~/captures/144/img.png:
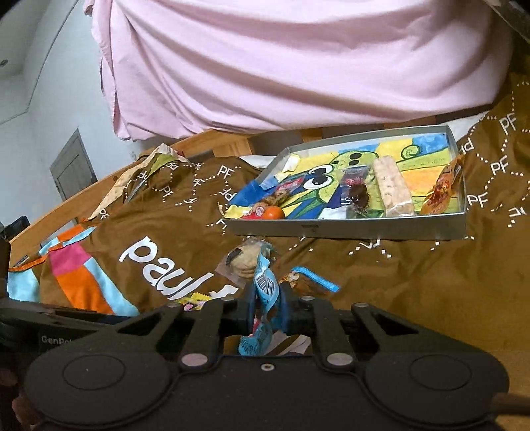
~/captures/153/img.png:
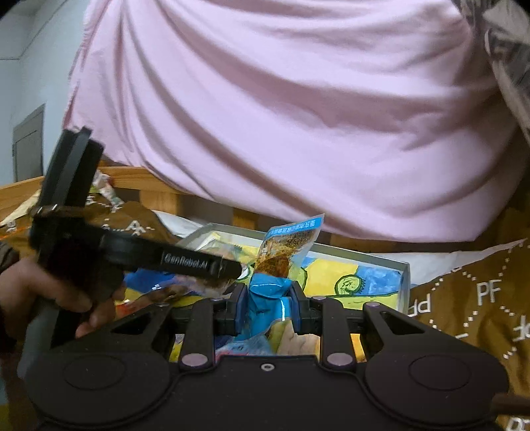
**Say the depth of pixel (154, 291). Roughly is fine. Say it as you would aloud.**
thirty-one centimetres

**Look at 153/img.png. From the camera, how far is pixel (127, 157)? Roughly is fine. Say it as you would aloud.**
fifty-seven centimetres

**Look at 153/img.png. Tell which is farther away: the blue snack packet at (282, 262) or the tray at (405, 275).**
the tray

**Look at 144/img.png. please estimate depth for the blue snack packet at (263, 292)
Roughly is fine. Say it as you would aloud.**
thirteen centimetres

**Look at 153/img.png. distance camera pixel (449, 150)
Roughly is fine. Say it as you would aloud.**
thirty-one centimetres

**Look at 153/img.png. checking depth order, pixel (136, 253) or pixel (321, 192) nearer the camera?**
pixel (136, 253)

